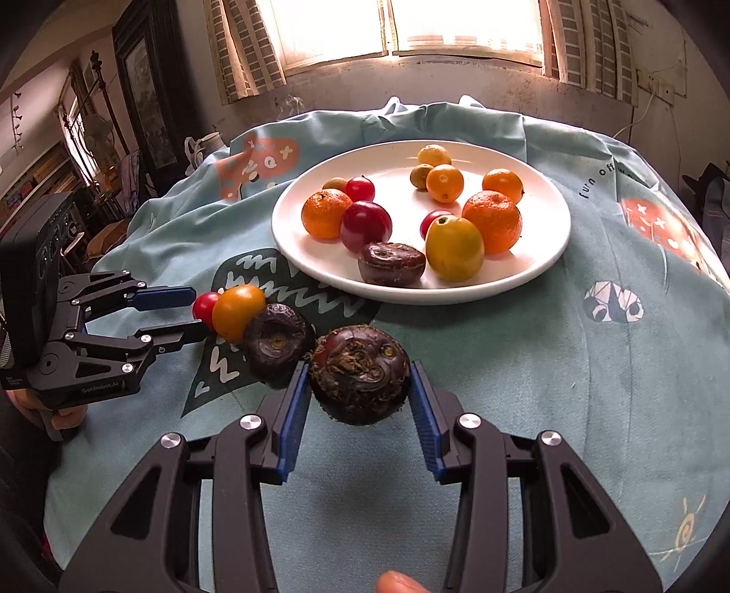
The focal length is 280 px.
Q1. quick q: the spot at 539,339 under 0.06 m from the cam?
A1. nope

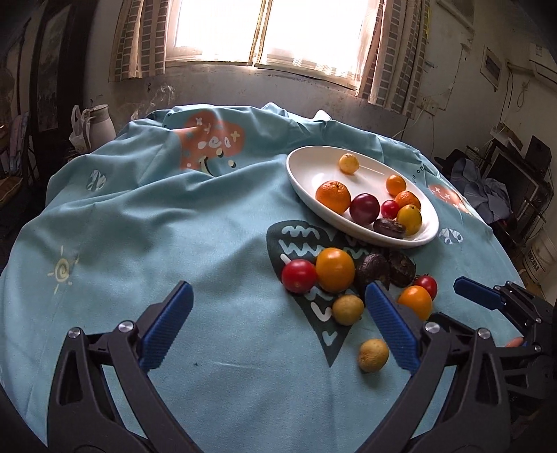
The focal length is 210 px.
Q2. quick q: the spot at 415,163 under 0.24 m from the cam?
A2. nope

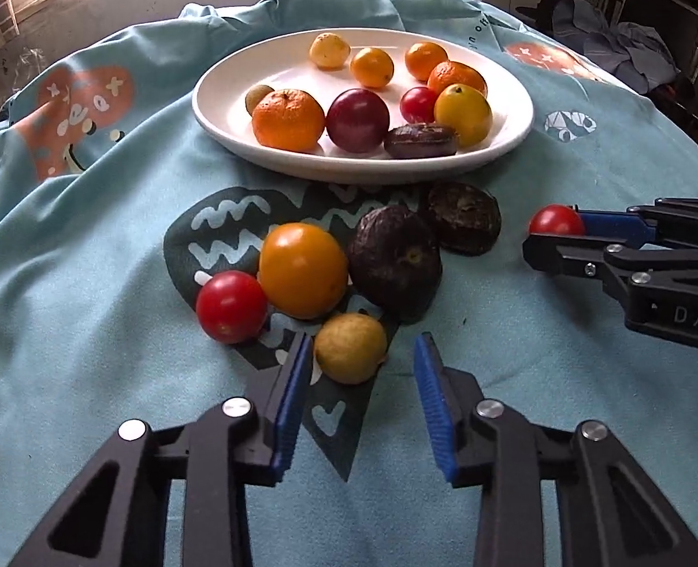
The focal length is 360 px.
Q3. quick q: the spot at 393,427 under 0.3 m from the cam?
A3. yep

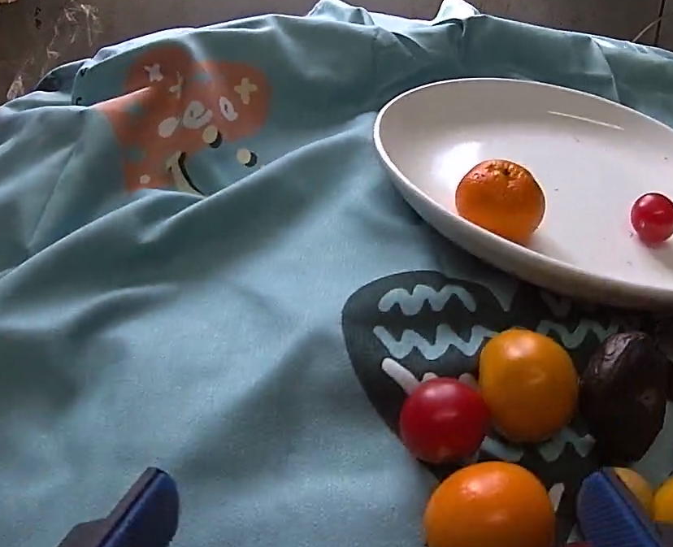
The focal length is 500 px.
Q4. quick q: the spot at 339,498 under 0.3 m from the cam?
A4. yep

